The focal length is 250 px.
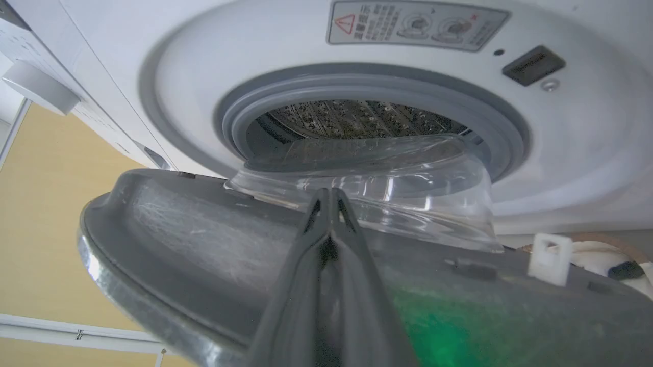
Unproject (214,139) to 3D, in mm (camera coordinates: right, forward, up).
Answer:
(-128, 288, 47)

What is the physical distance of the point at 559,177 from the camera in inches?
9.42

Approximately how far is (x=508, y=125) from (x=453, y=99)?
5.4 centimetres

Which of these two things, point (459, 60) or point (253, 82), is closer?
point (459, 60)

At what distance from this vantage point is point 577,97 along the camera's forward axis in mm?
143

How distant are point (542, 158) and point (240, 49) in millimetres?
260

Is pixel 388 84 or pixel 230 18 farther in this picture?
pixel 388 84

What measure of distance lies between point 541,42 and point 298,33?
0.383ft

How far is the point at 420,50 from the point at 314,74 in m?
0.066

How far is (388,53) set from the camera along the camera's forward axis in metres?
0.139

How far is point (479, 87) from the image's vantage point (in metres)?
0.156

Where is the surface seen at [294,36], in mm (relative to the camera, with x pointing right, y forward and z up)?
(-17, 134, 78)

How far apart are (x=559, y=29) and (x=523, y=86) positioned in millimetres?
51

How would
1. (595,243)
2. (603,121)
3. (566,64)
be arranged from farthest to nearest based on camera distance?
(595,243) → (603,121) → (566,64)

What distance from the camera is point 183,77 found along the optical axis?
18.3cm

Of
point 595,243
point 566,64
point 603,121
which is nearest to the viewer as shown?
point 566,64

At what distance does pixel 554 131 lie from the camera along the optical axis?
180 mm

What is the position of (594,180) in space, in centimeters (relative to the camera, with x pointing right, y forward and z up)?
(25.2, 22.5, 0.1)

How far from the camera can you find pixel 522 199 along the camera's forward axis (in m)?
0.296

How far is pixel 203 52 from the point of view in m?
0.153

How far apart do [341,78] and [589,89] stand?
5.58 inches

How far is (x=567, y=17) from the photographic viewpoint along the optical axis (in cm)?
9.3

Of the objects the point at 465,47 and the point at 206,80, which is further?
the point at 206,80
